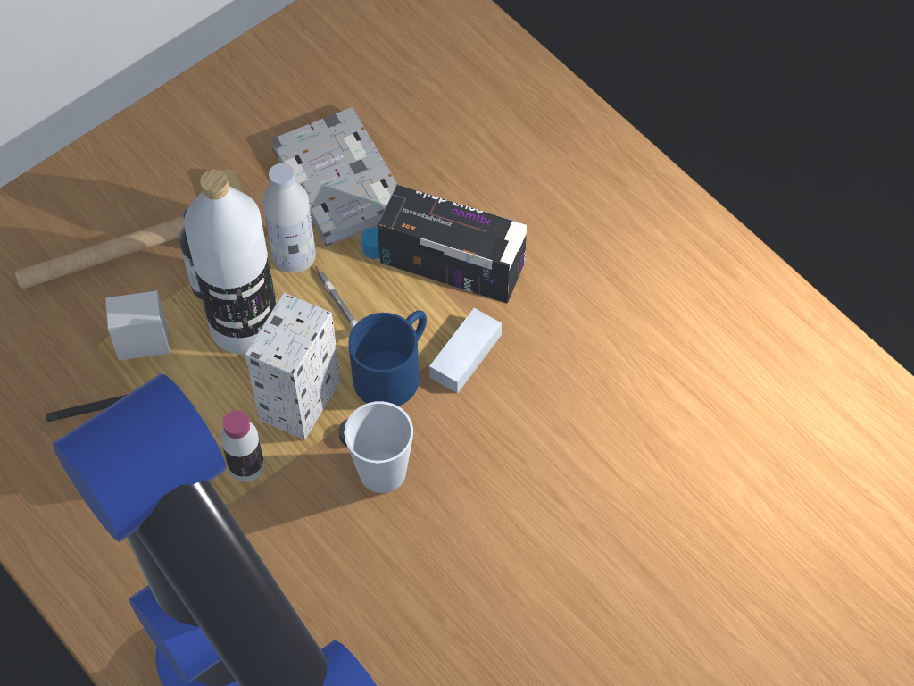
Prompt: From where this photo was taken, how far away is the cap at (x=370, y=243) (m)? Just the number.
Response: 2.30

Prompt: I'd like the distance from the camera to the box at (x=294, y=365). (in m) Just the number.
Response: 2.05

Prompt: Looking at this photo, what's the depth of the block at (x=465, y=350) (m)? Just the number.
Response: 2.22

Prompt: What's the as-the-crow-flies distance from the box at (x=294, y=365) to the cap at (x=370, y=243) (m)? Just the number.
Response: 0.30

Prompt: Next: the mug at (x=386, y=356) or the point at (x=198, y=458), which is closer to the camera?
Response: point at (x=198, y=458)

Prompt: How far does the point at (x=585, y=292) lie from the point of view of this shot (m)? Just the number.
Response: 2.29

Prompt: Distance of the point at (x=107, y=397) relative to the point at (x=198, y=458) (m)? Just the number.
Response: 0.62

